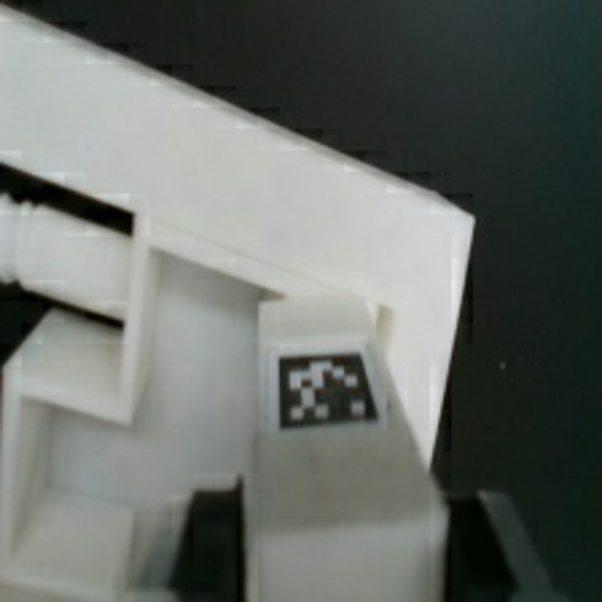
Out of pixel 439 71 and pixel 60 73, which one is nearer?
pixel 60 73

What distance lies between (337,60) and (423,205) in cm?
4.3

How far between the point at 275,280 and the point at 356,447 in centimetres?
5.7

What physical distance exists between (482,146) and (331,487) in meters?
0.116

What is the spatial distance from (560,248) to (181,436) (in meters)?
0.151

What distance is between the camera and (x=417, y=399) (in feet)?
0.440

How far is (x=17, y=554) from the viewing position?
5.35 inches

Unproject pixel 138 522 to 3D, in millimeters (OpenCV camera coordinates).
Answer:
(-63, 48, 161)

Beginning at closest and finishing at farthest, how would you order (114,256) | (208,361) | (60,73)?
(60,73) < (114,256) < (208,361)

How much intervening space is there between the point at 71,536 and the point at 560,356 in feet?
0.617

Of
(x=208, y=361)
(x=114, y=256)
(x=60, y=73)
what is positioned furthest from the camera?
(x=208, y=361)

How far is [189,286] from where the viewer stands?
0.490ft

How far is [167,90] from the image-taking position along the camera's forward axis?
0.369ft

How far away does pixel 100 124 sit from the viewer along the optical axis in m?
0.113

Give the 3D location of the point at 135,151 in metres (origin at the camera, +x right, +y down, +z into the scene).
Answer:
(-0.046, -0.022, 0.115)

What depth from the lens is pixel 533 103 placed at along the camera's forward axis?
0.155 m

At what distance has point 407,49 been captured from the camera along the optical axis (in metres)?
0.147

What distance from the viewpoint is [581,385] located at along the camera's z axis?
0.578 ft

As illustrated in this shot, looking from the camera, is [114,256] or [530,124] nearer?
[114,256]

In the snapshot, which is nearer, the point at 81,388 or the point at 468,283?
the point at 81,388

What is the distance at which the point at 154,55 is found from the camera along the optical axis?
13.7cm

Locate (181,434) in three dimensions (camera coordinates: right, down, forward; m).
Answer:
(-0.046, 0.029, 0.157)

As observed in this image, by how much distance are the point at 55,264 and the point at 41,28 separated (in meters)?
0.040
